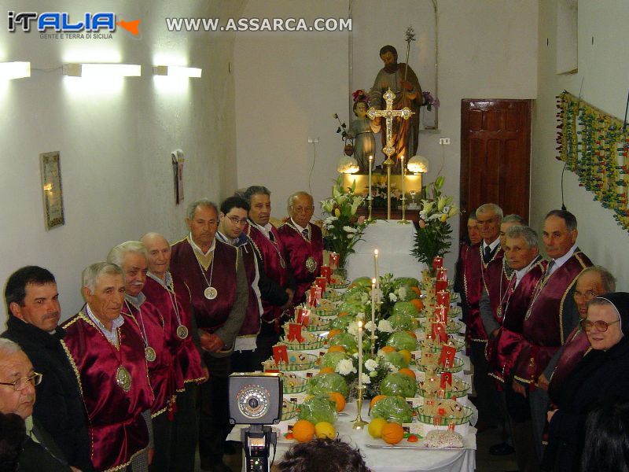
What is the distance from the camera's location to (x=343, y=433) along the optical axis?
15.1 ft

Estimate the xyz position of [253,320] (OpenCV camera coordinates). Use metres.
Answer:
(-0.48, 0.66, 6.86)

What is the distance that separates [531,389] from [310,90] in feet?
26.1

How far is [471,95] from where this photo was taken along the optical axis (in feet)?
41.4

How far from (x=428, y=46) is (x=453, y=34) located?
398 millimetres

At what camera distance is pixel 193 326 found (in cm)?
575

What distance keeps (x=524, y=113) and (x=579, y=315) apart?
7.84m

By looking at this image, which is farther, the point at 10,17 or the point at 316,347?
the point at 316,347

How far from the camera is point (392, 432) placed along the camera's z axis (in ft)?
14.5

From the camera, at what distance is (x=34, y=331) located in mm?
4121

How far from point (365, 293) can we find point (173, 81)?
3610 millimetres

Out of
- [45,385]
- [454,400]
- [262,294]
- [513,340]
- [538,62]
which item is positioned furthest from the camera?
[538,62]

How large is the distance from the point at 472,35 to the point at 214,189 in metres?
4.46

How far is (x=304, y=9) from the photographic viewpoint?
1265cm

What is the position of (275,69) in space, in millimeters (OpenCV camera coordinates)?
(-570, -2433, 12805)

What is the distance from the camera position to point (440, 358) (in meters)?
5.39

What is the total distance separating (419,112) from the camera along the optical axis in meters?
12.3

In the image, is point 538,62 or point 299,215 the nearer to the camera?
point 299,215

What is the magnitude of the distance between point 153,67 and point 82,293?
13.2ft

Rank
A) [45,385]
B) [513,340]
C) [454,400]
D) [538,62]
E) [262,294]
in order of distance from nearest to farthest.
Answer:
[45,385] < [454,400] < [513,340] < [262,294] < [538,62]

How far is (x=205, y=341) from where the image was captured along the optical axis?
6.20m

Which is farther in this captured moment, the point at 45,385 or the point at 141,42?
the point at 141,42

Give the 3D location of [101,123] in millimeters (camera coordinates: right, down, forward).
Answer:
(-1602, -850, 6590)
